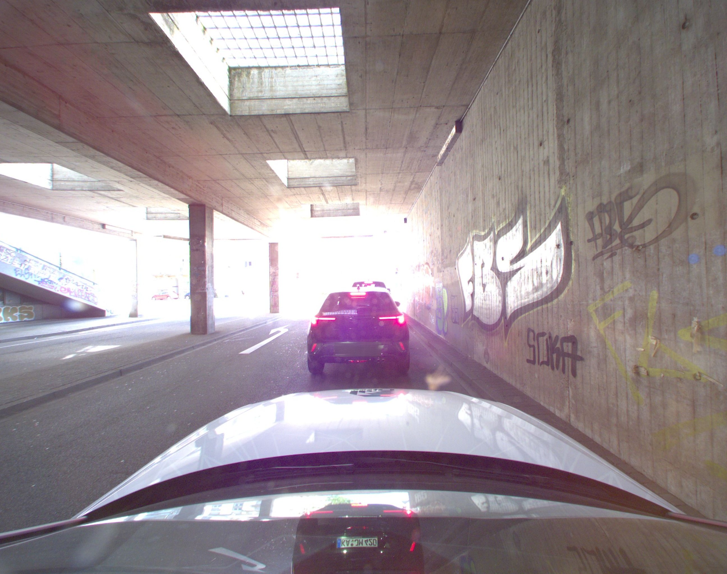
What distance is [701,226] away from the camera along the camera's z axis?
166 cm

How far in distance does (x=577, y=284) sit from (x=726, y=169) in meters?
1.27

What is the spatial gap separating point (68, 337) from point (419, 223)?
43.3ft

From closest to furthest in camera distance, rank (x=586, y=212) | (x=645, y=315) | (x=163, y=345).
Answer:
(x=645, y=315)
(x=586, y=212)
(x=163, y=345)

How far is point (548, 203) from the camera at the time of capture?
3.06 m

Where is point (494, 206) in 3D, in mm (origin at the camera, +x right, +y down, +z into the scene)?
(1998, -1233, 4335)

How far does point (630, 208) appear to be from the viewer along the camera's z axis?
2.11 meters

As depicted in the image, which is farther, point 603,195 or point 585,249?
point 585,249

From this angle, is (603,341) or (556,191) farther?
(556,191)

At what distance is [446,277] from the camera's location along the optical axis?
7110 millimetres

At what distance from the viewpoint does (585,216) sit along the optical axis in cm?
254

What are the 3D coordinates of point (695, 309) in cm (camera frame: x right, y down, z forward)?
(205, 15, 170)

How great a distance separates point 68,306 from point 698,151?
2258 centimetres

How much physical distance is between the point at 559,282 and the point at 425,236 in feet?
21.9

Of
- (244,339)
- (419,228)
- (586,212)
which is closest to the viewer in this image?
(586,212)

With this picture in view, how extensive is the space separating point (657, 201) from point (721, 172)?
0.37 meters

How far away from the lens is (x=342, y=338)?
4.39 metres

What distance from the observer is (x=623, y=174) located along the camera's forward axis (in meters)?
2.17

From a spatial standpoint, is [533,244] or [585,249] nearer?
[585,249]

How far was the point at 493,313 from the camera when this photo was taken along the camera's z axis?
4.43m

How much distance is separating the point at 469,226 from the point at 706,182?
3726 mm

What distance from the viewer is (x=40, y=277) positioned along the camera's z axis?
1250 cm

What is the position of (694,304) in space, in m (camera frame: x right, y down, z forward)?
(2.05, 0.12, 1.71)
